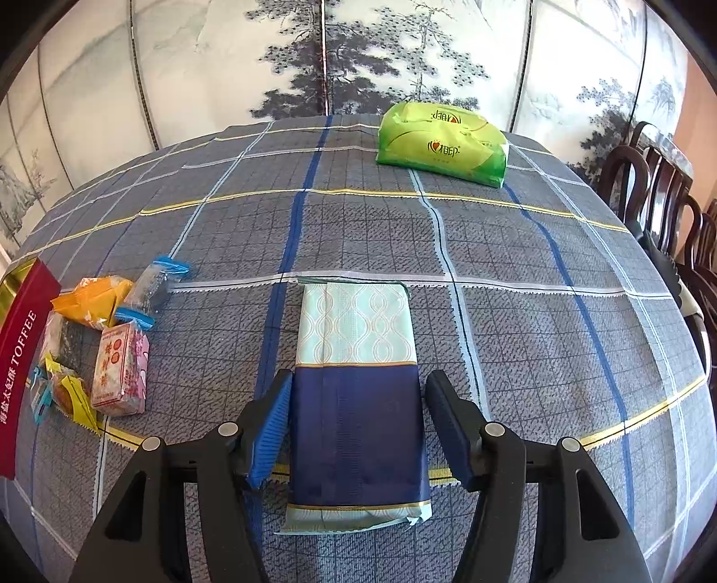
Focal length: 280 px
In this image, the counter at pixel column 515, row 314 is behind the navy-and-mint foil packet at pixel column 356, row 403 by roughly 1.8 in.
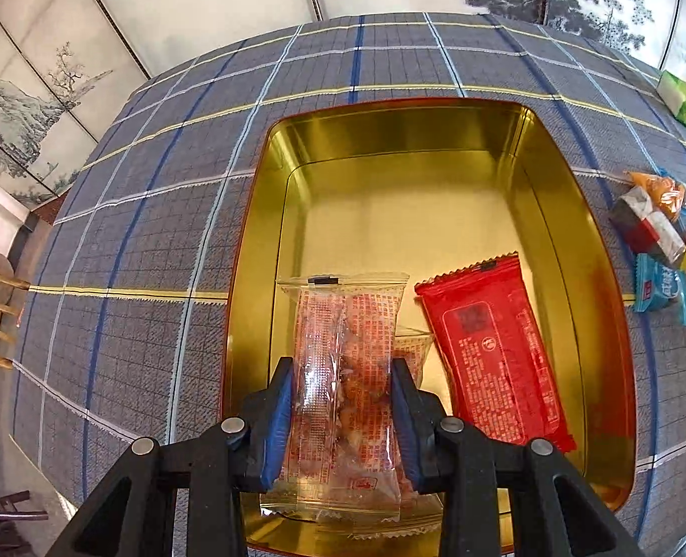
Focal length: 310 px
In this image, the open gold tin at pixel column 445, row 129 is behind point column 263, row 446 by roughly 4.5 in.
